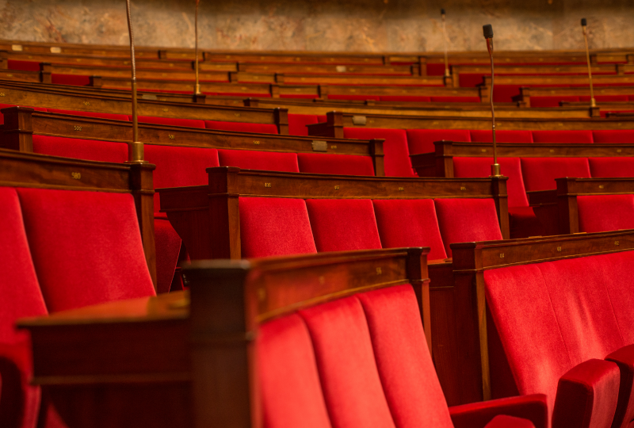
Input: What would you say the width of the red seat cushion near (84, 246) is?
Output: The red seat cushion near (84, 246) has a width of 0.49 meters.
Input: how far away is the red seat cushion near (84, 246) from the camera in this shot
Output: Measured from the camera, the red seat cushion near (84, 246) is 3.65 meters away.
